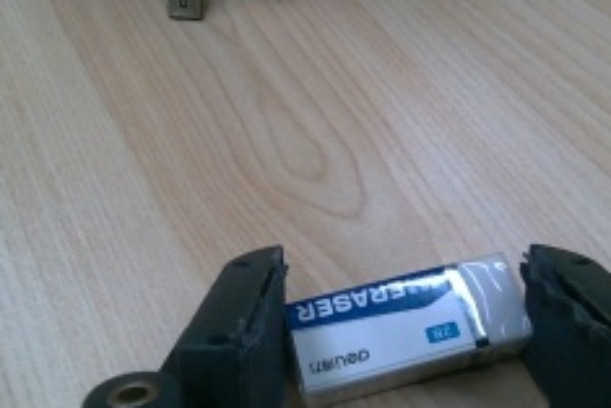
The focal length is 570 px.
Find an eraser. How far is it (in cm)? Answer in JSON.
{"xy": [425, 323], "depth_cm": 8.7}
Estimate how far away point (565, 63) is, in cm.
15.0
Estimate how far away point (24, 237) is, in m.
0.122
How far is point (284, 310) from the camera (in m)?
0.089
